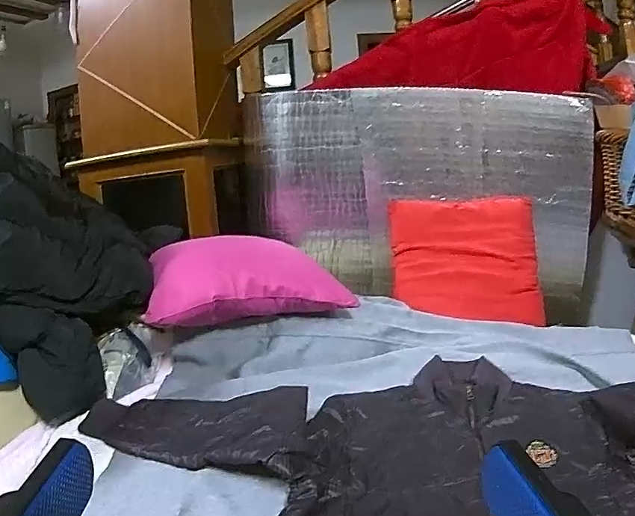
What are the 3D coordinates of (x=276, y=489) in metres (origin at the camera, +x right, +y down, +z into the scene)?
(-0.047, 0.280, 0.505)

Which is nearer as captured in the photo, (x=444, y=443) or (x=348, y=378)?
(x=444, y=443)

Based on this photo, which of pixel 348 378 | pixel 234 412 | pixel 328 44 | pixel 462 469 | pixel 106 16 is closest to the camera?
pixel 462 469

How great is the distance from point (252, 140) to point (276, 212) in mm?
219

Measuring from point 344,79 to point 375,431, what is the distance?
961 mm

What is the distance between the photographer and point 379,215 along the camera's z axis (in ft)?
4.204

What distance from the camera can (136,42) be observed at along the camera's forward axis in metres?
1.060

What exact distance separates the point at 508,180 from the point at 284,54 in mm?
3806

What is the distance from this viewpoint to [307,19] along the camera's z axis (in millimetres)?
1237

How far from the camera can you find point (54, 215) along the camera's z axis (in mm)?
737

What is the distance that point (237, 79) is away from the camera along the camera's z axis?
4.511 ft

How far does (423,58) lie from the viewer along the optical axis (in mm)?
1160

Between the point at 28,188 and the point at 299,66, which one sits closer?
the point at 28,188

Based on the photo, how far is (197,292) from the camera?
0.782m

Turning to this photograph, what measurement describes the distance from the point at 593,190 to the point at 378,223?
642mm

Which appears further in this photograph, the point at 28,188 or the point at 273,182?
the point at 273,182

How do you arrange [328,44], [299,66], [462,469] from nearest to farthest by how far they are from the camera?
1. [462,469]
2. [328,44]
3. [299,66]

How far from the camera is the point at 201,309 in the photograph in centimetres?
78.0

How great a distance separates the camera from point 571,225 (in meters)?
1.160

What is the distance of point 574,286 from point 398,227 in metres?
0.560

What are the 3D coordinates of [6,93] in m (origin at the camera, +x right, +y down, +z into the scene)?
(-3.294, -1.907, 3.911)

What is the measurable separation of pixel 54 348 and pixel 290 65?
4338 mm

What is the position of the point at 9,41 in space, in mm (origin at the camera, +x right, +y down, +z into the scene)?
(-3311, -2535, 3830)
